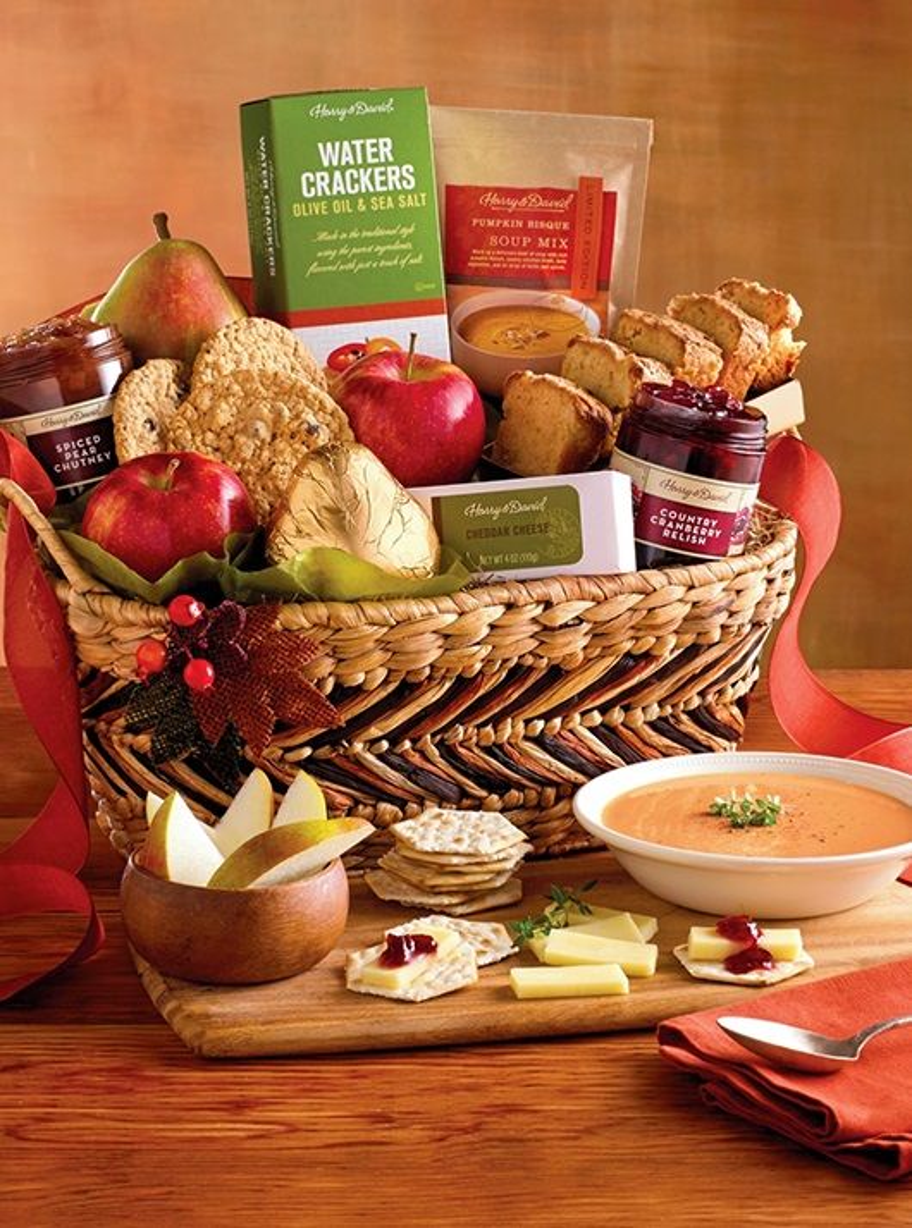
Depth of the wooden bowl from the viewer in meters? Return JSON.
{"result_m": 1.22}

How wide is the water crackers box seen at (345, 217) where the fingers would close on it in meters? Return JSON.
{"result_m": 0.11}

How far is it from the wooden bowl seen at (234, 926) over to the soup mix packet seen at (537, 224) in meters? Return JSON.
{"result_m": 0.58}

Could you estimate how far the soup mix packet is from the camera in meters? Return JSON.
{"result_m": 1.64}

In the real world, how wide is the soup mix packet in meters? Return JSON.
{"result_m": 0.12}

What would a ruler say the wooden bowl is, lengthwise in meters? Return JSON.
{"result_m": 0.10}

